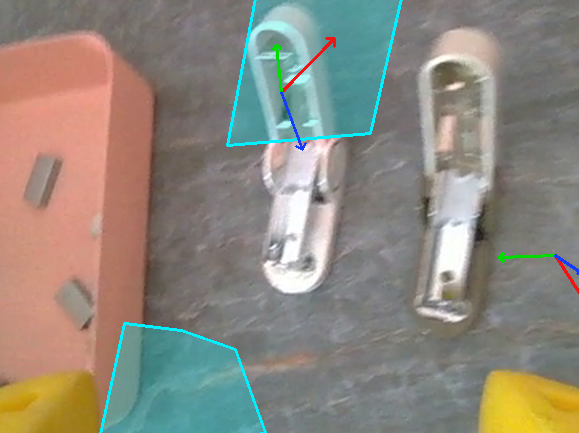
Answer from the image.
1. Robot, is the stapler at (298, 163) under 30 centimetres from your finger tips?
Yep
